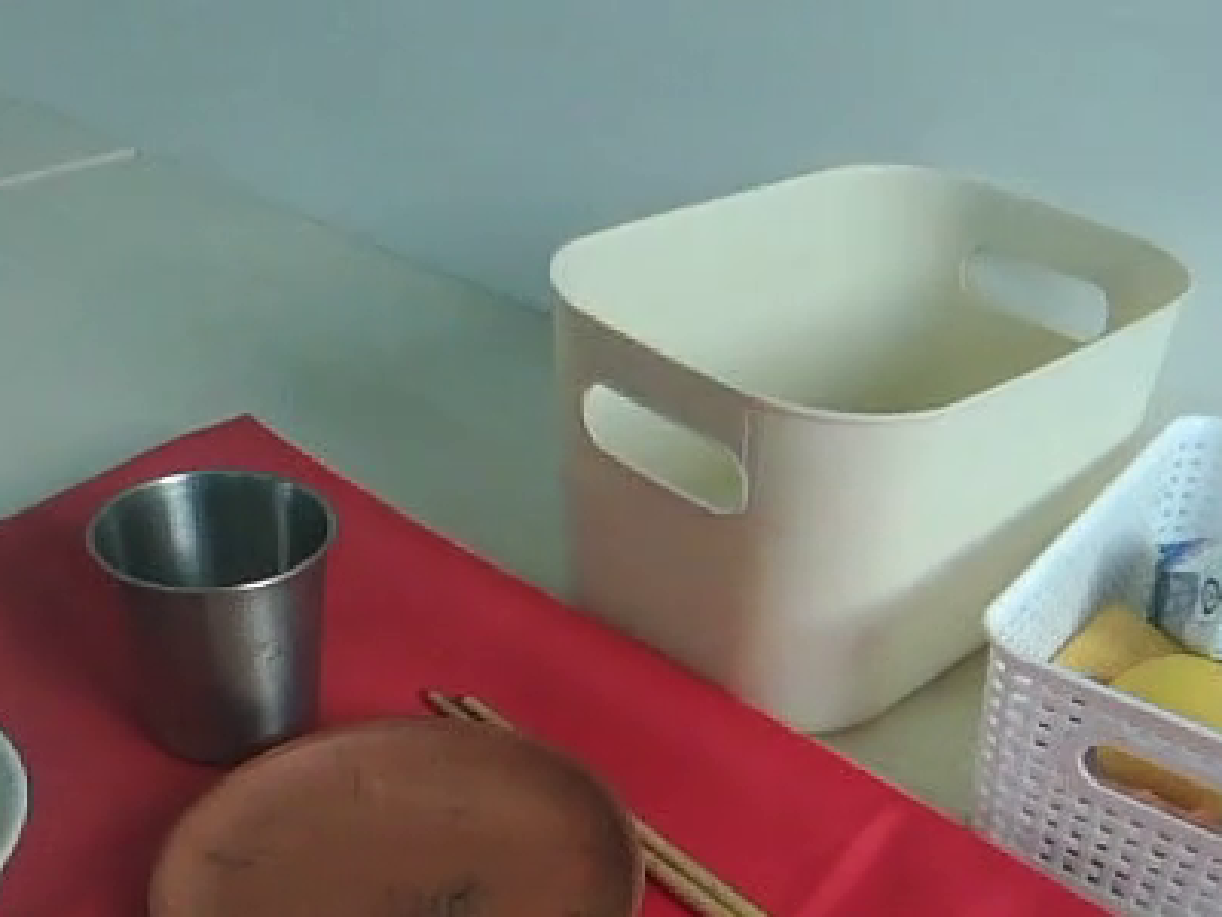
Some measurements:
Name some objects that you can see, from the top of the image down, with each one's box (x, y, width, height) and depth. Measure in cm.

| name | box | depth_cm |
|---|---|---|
| cream plastic bin | [550, 165, 638, 566] | 48.1 |
| metal cup | [86, 471, 250, 293] | 54.7 |

